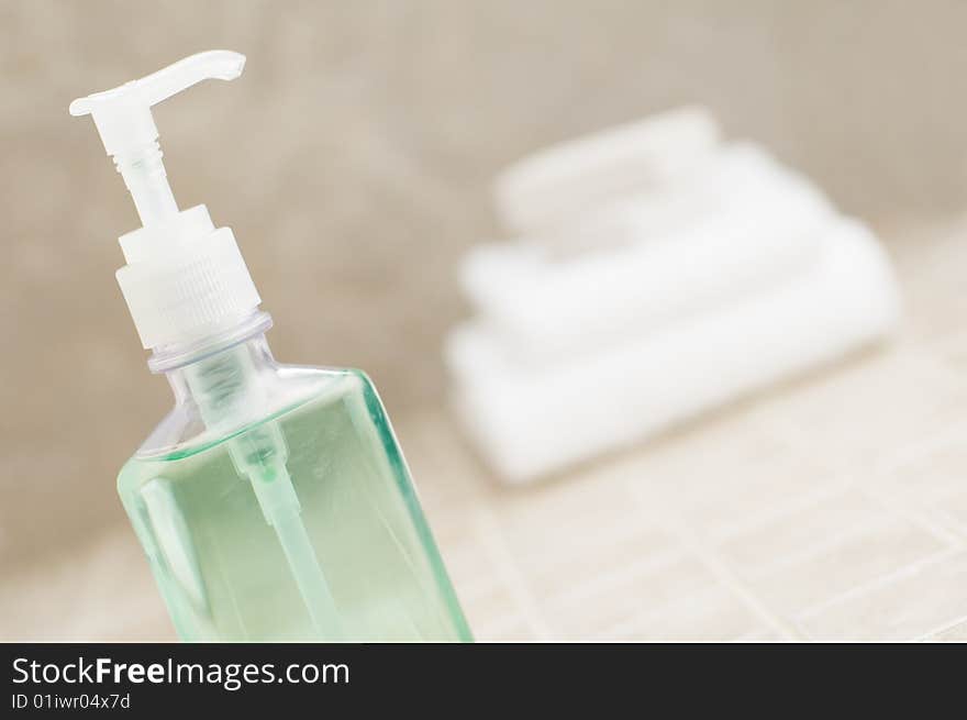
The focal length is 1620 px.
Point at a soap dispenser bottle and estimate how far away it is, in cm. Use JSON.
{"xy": [255, 438], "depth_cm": 45.3}
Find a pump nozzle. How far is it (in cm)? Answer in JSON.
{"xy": [169, 241], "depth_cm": 44.7}
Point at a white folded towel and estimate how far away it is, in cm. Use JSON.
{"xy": [669, 362], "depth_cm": 69.9}
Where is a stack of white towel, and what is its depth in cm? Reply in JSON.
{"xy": [653, 292], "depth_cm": 69.8}
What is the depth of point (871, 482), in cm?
58.4
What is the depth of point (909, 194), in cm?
89.8
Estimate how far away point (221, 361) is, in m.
0.456
